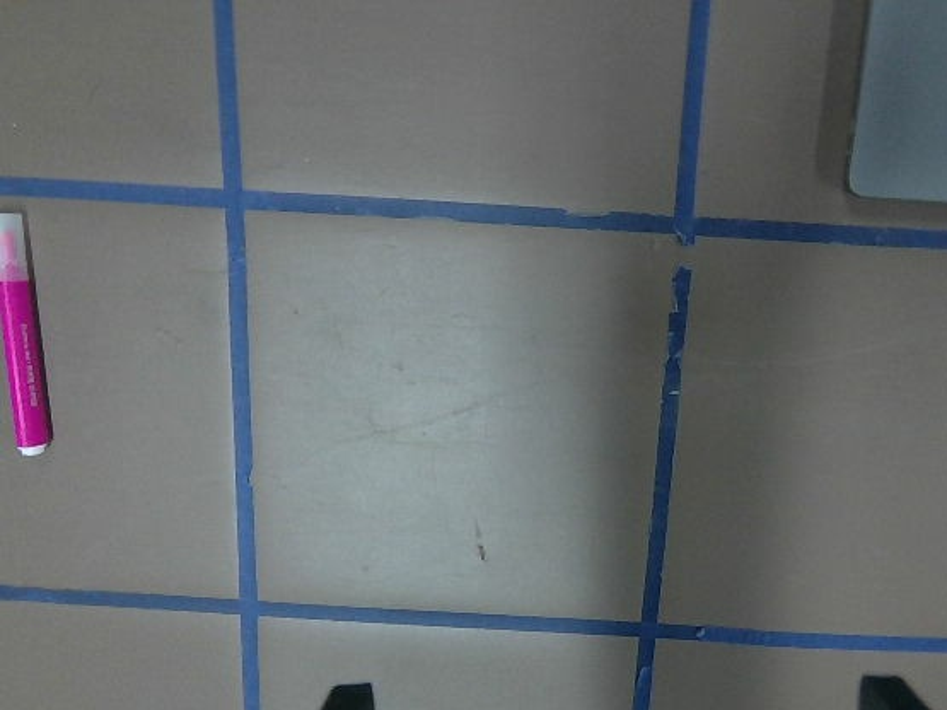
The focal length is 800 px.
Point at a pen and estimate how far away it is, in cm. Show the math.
Pixel: (24, 333)
Edges: (4, 211), (37, 455)
Size in the image = sqrt((37 - 4)**2 + (455 - 211)**2) = 246 px
Physical size ~ 13.6 cm
Depth = focal length * physical size / size in the image = 800 * 13.6 / 246 = 44.2 cm
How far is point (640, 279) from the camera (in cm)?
43.2
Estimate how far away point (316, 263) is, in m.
0.430
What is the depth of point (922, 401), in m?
0.452
